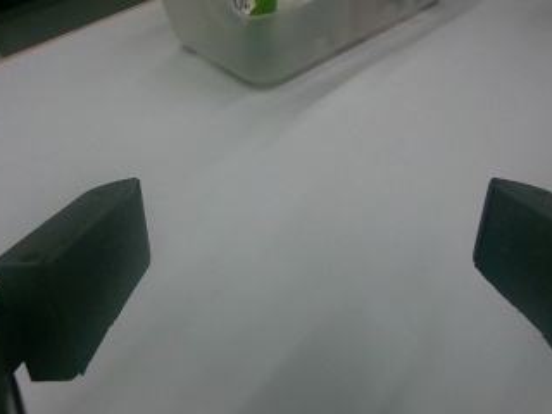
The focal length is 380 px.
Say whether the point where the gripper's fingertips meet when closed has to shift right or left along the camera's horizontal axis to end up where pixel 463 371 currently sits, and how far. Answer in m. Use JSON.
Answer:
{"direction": "right", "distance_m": 0.051}

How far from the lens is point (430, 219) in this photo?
0.17m

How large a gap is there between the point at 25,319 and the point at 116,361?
3.52 inches

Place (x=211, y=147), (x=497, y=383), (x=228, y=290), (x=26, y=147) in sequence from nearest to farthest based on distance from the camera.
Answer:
1. (x=497, y=383)
2. (x=228, y=290)
3. (x=211, y=147)
4. (x=26, y=147)

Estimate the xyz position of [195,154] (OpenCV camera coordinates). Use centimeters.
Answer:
(-4.7, -3.1, 22.3)

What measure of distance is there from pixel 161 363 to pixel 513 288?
11.9 cm

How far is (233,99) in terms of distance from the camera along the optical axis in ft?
0.85

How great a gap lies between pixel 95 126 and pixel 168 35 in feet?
0.46

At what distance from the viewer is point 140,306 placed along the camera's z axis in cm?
15.7

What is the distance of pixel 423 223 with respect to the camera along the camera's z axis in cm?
17.0

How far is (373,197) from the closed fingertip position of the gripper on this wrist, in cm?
8.1

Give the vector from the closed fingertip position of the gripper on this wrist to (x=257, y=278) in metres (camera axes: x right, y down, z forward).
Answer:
(-0.021, 0.028, 0.049)

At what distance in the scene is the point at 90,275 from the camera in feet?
0.24

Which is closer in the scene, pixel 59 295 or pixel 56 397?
pixel 59 295

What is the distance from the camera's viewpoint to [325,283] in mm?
155

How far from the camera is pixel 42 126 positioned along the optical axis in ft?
0.86

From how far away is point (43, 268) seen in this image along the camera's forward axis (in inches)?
2.44

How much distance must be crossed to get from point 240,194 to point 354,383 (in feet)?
0.35

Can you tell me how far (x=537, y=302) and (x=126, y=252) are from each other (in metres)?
0.09

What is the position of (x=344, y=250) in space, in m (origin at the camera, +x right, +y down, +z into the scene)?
(0.030, 0.019, 0.165)

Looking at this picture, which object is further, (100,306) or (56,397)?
(56,397)

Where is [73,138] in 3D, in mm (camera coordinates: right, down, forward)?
(-133, -45, 248)

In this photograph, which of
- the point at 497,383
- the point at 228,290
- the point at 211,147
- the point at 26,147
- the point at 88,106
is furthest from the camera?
the point at 88,106

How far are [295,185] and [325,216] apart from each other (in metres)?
0.03

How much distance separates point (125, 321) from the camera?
0.503ft

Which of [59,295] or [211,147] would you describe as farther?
[211,147]

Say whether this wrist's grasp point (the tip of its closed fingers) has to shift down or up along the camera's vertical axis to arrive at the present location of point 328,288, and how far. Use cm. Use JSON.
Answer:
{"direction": "down", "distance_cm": 3.1}
